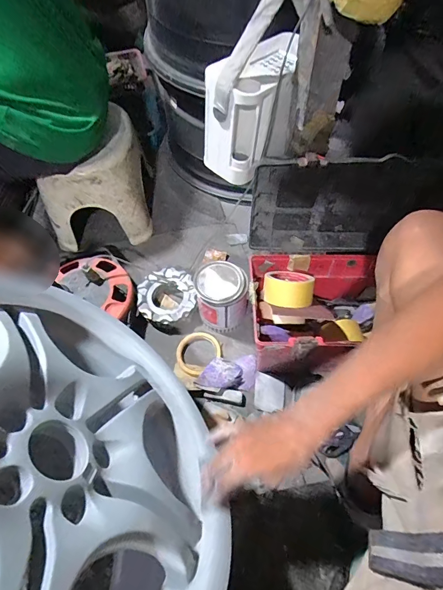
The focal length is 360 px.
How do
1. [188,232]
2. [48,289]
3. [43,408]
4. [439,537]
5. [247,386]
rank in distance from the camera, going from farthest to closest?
[188,232]
[247,386]
[48,289]
[43,408]
[439,537]

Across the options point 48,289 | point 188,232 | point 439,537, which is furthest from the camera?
point 188,232

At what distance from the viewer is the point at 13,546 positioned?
0.29 meters

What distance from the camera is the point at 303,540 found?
568mm

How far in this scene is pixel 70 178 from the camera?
0.72m

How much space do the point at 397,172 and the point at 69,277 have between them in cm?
63.5

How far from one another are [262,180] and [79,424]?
44.8 cm

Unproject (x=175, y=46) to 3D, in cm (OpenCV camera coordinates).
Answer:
(-9.0, -48.8, 69.9)

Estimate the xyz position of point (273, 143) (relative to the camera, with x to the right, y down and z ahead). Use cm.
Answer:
(8.7, -25.4, 59.8)

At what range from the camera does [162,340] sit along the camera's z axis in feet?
2.53

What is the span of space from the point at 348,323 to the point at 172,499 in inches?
17.81

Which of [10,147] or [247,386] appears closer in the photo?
[10,147]

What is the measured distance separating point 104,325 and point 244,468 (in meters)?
0.30

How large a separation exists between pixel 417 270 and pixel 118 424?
422 mm

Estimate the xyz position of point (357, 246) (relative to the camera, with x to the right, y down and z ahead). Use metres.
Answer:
(0.266, -0.095, 0.695)

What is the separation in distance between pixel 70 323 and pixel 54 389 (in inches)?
5.22

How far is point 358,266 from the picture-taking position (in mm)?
716

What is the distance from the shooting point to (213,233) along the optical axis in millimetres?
909

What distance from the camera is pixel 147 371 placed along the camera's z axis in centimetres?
57.8

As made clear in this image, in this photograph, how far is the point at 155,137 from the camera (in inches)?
40.05

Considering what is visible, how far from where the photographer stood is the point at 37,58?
0.53m

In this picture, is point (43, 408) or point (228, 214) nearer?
point (43, 408)

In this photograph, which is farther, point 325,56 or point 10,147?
point 10,147
